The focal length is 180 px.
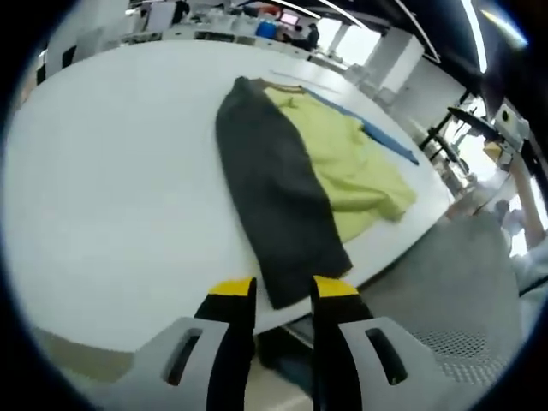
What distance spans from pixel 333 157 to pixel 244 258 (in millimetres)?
191

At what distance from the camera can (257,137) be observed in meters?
0.21

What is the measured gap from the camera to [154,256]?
105 mm

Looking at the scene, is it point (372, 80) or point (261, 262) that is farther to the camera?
point (372, 80)

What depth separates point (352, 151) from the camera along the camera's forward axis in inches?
11.55

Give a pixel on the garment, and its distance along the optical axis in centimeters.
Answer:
(342, 163), 25.3 centimeters

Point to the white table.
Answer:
[103,188]

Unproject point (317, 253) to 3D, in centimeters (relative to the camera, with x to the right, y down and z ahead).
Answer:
(3.1, 4.6, 15.3)

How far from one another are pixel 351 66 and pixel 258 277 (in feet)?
10.10

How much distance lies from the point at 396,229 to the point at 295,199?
170 mm

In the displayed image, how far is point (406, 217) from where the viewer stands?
25.8 centimetres

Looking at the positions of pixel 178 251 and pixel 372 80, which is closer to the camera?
pixel 178 251

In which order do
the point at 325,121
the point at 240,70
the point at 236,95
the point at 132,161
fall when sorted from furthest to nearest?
the point at 240,70, the point at 325,121, the point at 236,95, the point at 132,161

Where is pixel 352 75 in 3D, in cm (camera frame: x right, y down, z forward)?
(104.9, -185.6, 207.3)

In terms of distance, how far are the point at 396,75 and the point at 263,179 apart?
4.83m

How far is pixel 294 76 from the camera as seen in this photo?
517 millimetres

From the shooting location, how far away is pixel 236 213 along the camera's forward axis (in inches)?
6.02

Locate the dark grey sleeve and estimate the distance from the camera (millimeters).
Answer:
[278,197], 169 millimeters

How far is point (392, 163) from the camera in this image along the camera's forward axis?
37.2 centimetres

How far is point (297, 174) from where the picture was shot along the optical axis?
0.19 metres
